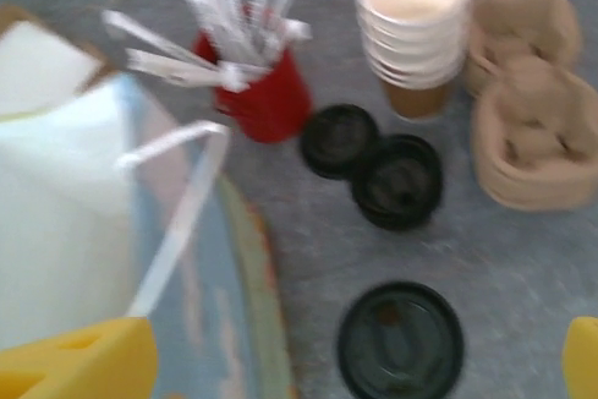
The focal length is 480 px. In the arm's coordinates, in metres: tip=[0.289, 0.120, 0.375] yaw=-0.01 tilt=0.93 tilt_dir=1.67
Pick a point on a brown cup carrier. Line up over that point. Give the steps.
Brown cup carrier: at (546, 143)
Spot straight below the gripper: (415, 380)
Error right in the image ~ 0.125 m
Error up in the image ~ 0.194 m
Image right, in the arm's axes = (cos(yaw), sin(yaw)) = (cos(-0.01), sin(-0.01)) = (1.000, -0.010)
Image up, in the arm's axes = (-sin(yaw), cos(yaw)) = (0.010, 1.000)
Move = error right * image right + error up * image up = 0.125 * (1.000, -0.010) + 0.194 * (0.010, 1.000) = (0.127, 0.193) m
Goal = tip + move = (0.289, 0.120) + (0.127, 0.193) = (0.416, 0.313) m
Length of the move = sqrt(0.127**2 + 0.193**2) = 0.231 m
Lined up before the move (within 0.02 m)? 0.231 >= 0.02, so no
